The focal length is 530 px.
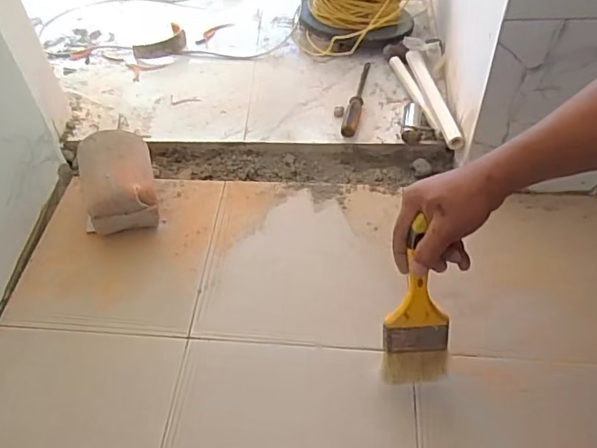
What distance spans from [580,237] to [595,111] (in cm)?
41.2

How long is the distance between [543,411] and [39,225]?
0.756 m

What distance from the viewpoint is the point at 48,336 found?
715 millimetres

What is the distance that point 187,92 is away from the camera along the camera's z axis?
3.312 feet

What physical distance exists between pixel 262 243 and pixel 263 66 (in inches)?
17.05

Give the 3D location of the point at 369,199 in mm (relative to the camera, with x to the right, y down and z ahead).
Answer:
(115, -40, 855)

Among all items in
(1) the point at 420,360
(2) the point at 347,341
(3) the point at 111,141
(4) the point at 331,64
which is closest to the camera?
(1) the point at 420,360

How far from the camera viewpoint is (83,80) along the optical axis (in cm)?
104.8

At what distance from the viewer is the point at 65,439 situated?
63.0 centimetres

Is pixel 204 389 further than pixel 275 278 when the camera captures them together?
No

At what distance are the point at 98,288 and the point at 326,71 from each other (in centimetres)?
58.7

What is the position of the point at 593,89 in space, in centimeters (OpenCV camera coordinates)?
(24.1, -10.9, 43.7)

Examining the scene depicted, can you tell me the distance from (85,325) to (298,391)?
1.008ft

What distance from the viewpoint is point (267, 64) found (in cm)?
107.3

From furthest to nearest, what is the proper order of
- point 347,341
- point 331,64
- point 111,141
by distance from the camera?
point 331,64, point 111,141, point 347,341

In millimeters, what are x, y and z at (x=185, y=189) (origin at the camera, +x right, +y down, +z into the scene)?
(-191, -59, 888)

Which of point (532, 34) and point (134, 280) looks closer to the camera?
point (532, 34)

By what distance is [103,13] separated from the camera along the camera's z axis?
120.8cm

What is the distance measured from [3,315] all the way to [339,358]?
47.4 cm

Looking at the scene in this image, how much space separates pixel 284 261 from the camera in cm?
78.8

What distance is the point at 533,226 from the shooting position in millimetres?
813

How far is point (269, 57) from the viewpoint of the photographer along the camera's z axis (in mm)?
1086

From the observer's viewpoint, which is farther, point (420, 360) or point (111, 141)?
point (111, 141)
